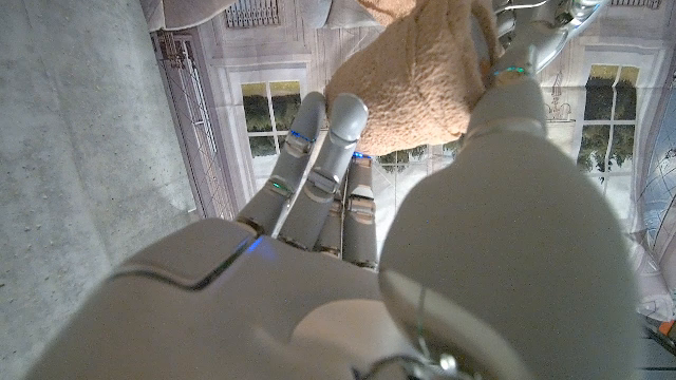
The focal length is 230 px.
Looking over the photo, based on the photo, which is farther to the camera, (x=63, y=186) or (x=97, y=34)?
(x=97, y=34)

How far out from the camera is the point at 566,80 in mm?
568

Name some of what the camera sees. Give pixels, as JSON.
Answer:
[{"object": "wrap", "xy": [423, 74]}]

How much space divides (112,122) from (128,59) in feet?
0.569

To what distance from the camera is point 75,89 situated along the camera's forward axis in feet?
1.679

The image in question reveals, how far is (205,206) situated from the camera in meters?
0.761

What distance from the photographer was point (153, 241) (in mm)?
734

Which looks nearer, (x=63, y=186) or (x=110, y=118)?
(x=63, y=186)

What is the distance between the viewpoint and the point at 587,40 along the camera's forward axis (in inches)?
21.94

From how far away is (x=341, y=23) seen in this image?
58.7 cm

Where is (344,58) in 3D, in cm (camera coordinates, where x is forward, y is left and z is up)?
(61.0, -0.7, 33.6)

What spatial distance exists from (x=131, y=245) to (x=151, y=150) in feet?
0.868

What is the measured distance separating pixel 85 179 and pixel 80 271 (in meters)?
0.192

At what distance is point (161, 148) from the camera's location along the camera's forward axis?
0.752 m

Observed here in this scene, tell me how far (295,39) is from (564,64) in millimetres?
659

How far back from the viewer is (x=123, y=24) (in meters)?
0.615

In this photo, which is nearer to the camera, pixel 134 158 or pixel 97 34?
pixel 97 34

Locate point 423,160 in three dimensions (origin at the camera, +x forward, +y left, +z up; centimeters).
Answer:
(62.7, -21.5, 9.2)
